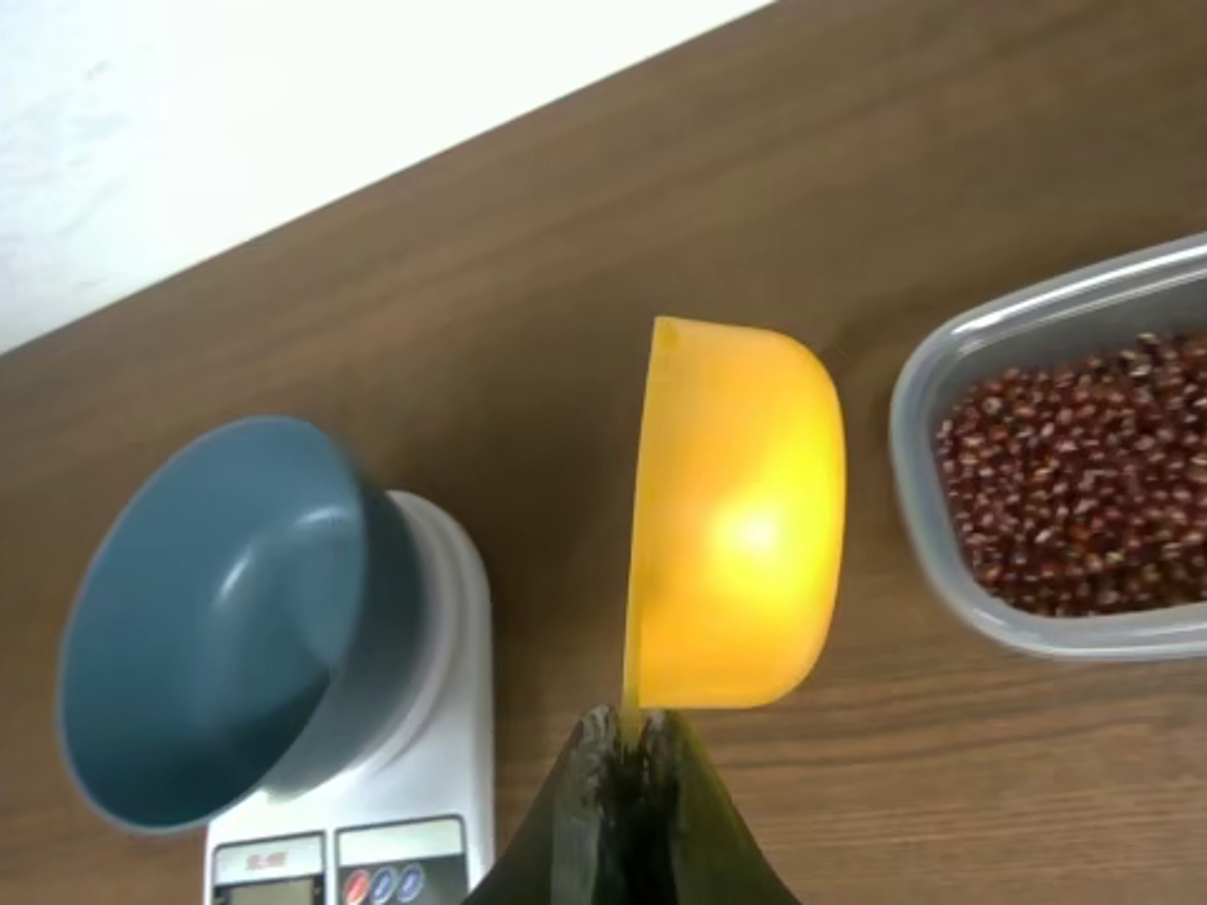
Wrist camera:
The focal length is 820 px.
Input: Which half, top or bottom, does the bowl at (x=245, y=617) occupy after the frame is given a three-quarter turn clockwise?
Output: Bottom
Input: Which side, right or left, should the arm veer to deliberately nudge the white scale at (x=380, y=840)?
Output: Left
